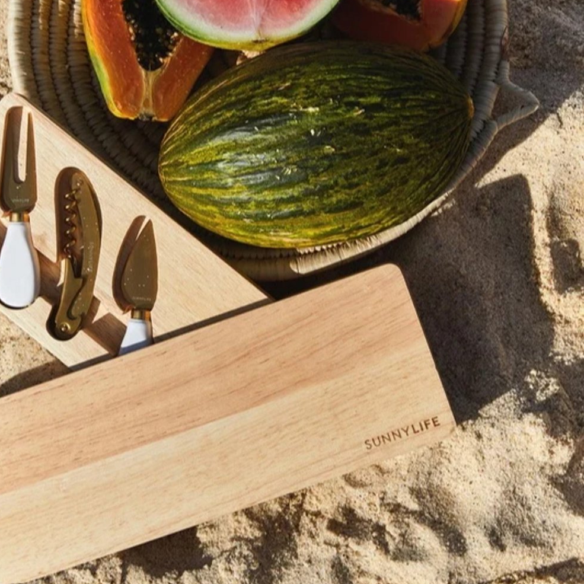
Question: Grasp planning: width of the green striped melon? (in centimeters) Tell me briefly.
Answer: Around 12.9 cm across.

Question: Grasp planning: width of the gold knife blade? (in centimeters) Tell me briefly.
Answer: Around 2.6 cm across.

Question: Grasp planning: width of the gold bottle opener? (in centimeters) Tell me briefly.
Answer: Around 2.6 cm across.

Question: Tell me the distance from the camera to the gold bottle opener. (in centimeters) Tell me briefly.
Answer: Its depth is about 91.5 cm.

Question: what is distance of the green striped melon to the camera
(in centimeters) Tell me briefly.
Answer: The green striped melon sits about 80.0 cm away.

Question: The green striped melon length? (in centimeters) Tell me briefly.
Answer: Roughly 20.7 cm at its longest.

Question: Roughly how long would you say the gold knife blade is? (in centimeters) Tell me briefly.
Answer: I'd guess 6.6 cm.

